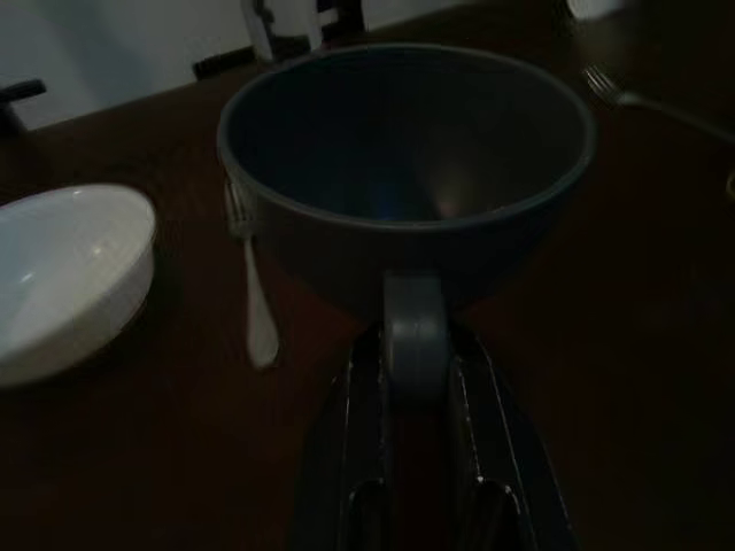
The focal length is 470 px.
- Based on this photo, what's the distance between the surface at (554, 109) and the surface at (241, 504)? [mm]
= 168
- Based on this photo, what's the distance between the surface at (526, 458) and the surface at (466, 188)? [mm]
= 114
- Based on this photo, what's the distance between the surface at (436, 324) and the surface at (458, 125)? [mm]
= 98
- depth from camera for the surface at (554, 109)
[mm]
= 127
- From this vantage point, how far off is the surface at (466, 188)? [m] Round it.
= 0.17
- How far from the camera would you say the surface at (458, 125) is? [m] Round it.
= 0.16
